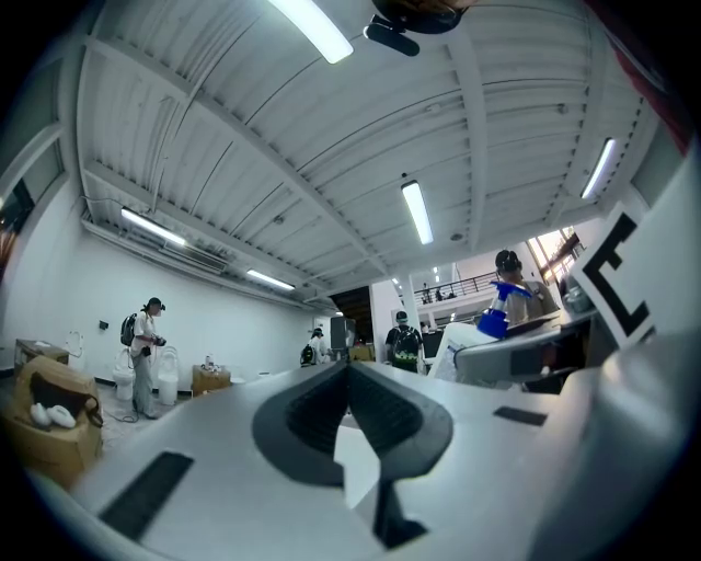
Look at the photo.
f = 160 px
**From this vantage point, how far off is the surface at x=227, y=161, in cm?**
That's 129.3 cm.

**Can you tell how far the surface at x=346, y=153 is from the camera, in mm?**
About 1428 mm.

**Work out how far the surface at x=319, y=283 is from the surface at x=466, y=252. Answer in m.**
I'd say 3.394 m.

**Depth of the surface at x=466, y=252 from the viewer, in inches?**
114.3 in.

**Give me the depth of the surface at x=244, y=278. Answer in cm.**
Roughly 380.9 cm from the viewpoint.

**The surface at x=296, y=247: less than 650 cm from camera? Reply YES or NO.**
YES

